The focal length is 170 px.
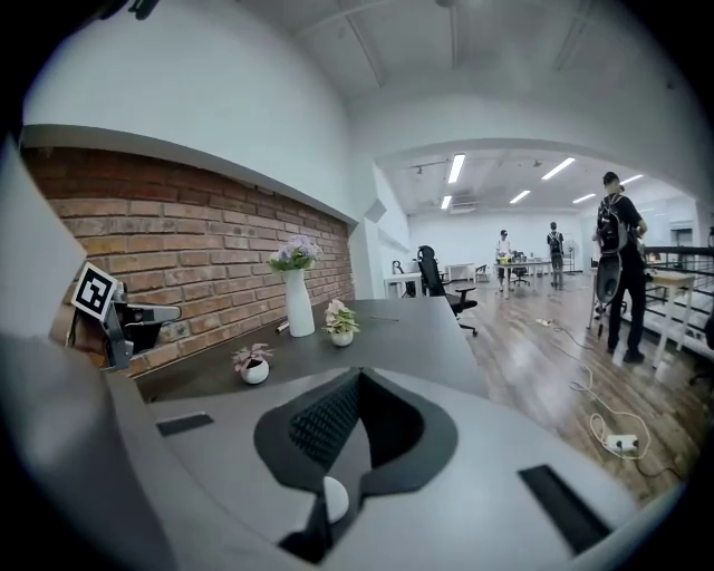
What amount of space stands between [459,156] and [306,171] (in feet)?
9.989

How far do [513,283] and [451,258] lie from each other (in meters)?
2.127

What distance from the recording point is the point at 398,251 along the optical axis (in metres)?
4.539

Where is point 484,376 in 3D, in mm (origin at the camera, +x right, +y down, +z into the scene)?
(1018, 744, 1100)

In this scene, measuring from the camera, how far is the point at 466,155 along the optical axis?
2.592m

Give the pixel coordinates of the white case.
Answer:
(333, 496)

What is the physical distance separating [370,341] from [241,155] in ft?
2.726

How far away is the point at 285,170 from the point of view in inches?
27.58

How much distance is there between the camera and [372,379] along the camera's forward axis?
0.094 metres

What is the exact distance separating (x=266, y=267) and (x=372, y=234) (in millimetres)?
1239

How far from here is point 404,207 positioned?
17.244 ft

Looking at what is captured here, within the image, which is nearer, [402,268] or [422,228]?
[402,268]

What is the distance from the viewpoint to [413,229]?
5.571m

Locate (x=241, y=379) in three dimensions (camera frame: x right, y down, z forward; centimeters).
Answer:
(-27.3, 21.5, 30.8)

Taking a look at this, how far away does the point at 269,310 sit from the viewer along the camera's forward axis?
76.1 centimetres

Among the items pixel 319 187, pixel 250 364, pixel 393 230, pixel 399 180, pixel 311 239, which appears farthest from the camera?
pixel 399 180

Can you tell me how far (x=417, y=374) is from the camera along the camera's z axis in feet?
0.970

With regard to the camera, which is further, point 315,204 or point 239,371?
point 315,204
